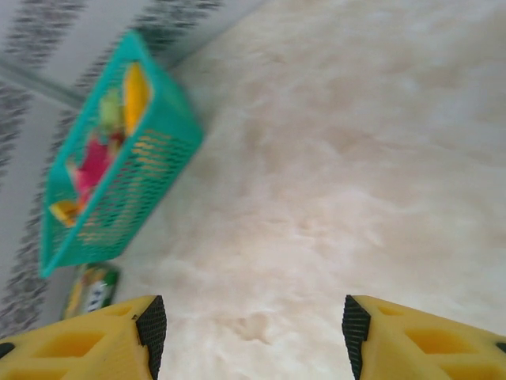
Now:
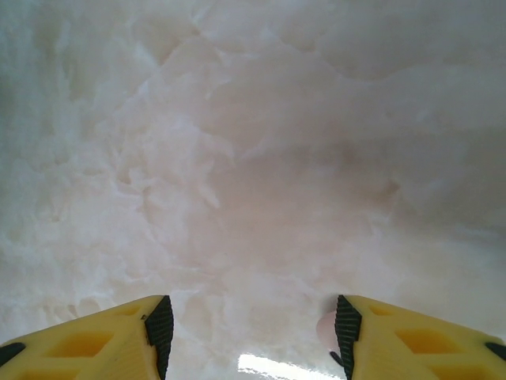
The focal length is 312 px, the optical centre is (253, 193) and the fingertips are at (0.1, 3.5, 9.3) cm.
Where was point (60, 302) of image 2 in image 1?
[231, 316]
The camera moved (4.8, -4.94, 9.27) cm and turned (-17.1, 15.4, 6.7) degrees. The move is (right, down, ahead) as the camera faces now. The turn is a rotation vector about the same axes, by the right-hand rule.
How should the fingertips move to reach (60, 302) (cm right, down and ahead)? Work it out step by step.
Same point in image 1: (231, 316)
Lens distortion: small
Corrected for the turn = (231, 316) rotated by (17.1, -15.4, -6.7) degrees = (157, 227)
Parallax in x = 157 − 60 = 97 px
Pixels from centre = 157 − 253 = -96 px
Depth = (focal length × move right − pixels from centre × move ahead) / parallax = (312 × 4.8 − (-96) × 9.27) / 97 = (1497.6 − (-889.92)) / 97 = 2387.52 / 97 = 24.6 cm
Right of the camera ≈ -15.4 cm
Down from the camera ≈ 8.7 cm
Offset = (right, down, depth) − fingertips = (-15.4, 8.7, 24.6) − (0.1, 3.5, 9.3) = (-15.5, 5.2, 15.3) cm
Would the fingertips close on that exact spot? no
